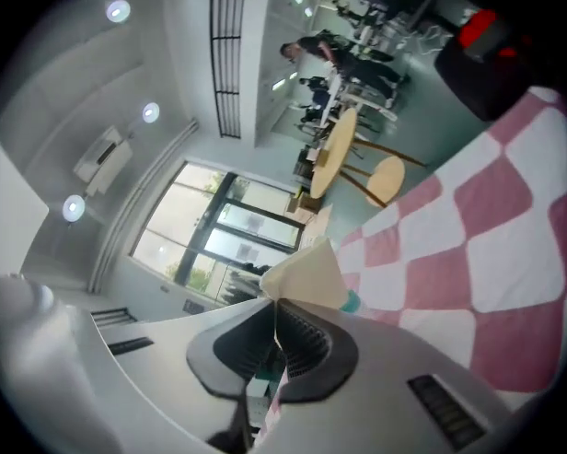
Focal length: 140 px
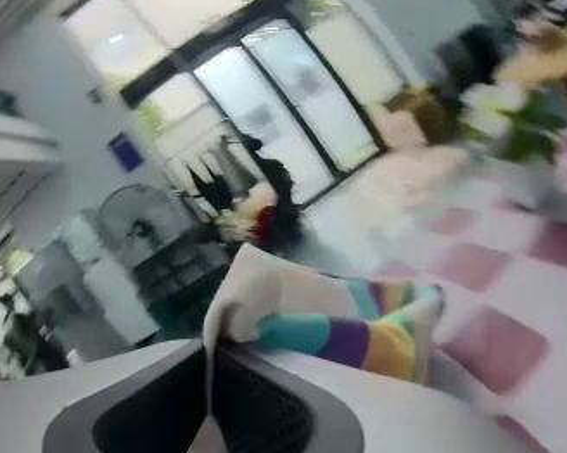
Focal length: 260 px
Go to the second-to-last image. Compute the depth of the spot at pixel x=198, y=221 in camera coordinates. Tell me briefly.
3.33 meters or so.
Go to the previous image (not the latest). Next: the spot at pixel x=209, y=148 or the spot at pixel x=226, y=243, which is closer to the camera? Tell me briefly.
Going with the spot at pixel x=226, y=243.
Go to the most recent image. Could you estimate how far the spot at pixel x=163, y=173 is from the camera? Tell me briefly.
The depth is 2.71 meters.
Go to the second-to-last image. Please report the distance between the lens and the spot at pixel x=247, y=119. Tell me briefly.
Depth: 3.44 meters.
